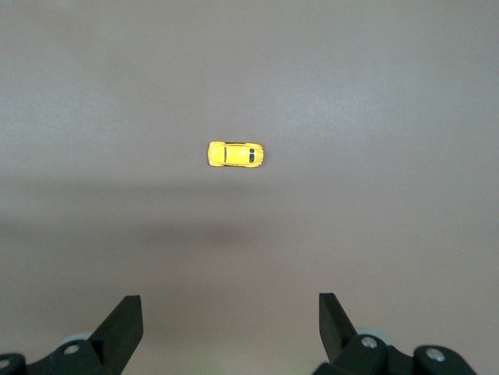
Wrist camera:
How far ahead along the tool axis is the yellow beetle car from the TCP? 40.5 cm.
How far is the yellow beetle car displaced vertically from the end effector's aim, in the end effector frame? 7.8 cm up.
